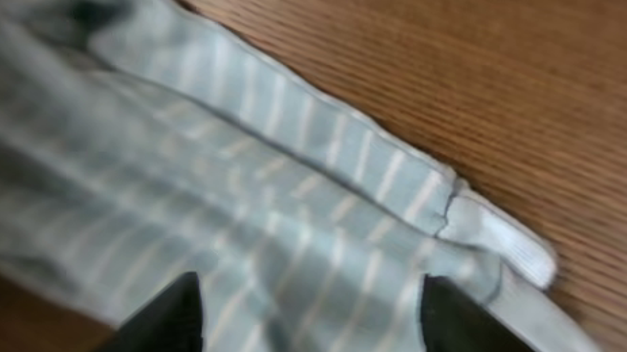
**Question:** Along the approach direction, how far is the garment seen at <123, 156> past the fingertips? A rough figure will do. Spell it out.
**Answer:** Thirty-three millimetres.

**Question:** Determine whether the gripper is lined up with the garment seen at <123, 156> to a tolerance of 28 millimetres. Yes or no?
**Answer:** No.

